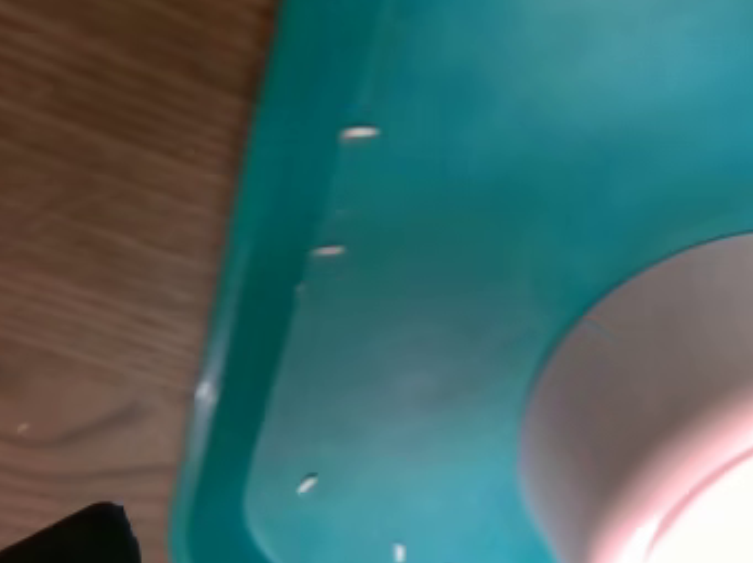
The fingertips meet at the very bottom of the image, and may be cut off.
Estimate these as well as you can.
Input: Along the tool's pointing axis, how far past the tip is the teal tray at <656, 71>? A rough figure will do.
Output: ~8 centimetres.
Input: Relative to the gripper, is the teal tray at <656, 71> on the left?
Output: No.
